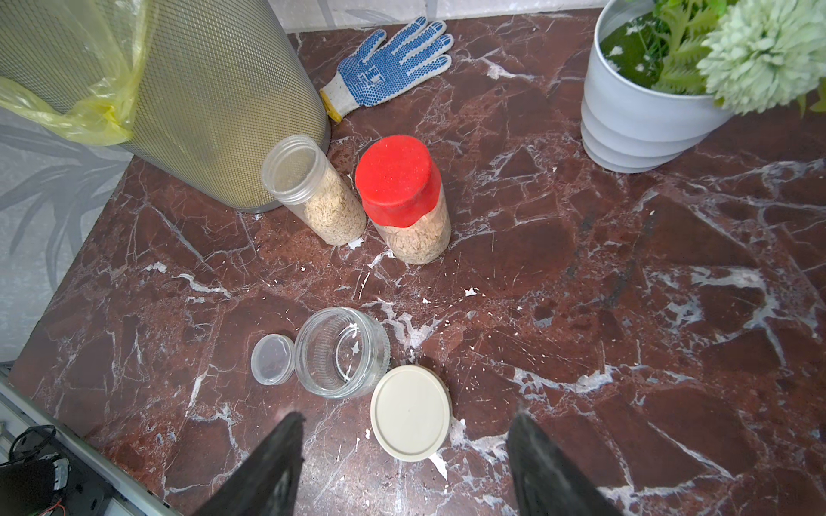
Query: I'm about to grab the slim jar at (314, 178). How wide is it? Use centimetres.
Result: 6.0 centimetres wide.
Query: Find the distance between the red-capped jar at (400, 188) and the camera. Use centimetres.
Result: Approximately 22.9 centimetres.
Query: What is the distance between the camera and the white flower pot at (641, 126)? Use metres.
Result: Depth: 0.239 metres.
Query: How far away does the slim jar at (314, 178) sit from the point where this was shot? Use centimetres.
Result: Estimated at 28.1 centimetres.
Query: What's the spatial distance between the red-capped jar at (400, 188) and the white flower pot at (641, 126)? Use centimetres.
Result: I get 20.6 centimetres.
